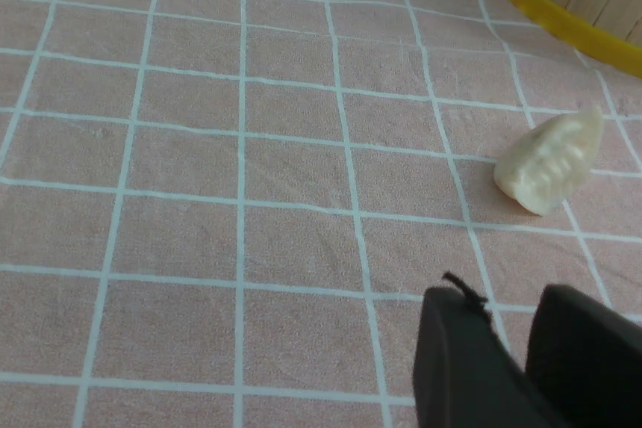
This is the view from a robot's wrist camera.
the cream dumpling grip opening (cm) = 3.2
the cream dumpling depth (cm) = 30.4
